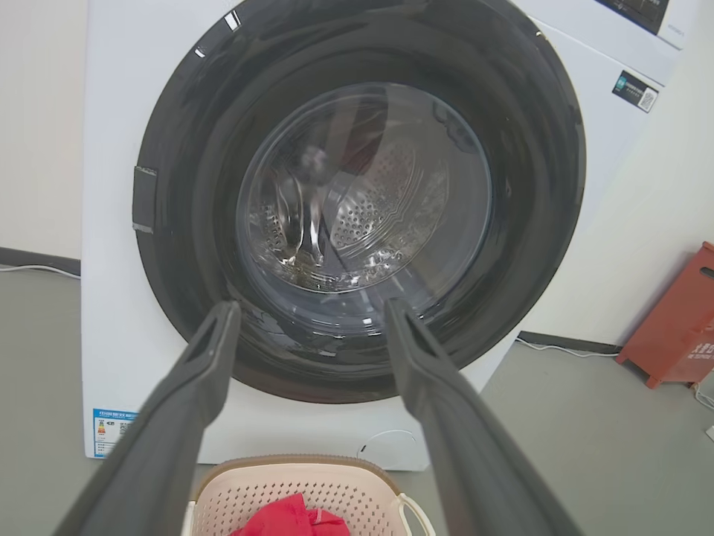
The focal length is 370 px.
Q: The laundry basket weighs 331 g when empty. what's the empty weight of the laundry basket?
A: 331 g
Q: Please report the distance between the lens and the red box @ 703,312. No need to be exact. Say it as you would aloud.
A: one thousand seventy-five millimetres
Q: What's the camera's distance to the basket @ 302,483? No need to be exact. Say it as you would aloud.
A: four hundred eighty-one millimetres
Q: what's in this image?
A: A gripper's two grey fingers point at a white front-loading washing machine with its round door closed, and a basket holding red fabric sits in front of it.
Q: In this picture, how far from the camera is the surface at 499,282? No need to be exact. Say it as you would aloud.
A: four hundred fifty-six millimetres
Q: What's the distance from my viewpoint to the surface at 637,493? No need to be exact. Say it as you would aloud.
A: seven hundred fifty-four millimetres
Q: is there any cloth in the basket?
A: Yes, there's some red cloth in it.
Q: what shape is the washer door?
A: round
